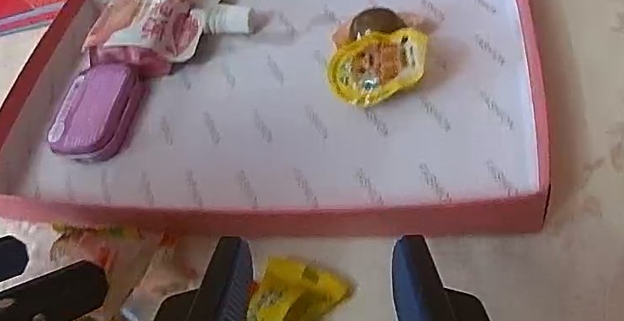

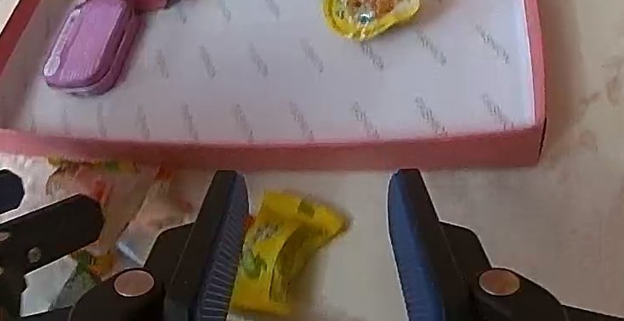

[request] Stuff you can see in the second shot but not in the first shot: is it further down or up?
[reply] Down.
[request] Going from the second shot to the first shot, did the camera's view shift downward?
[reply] No.
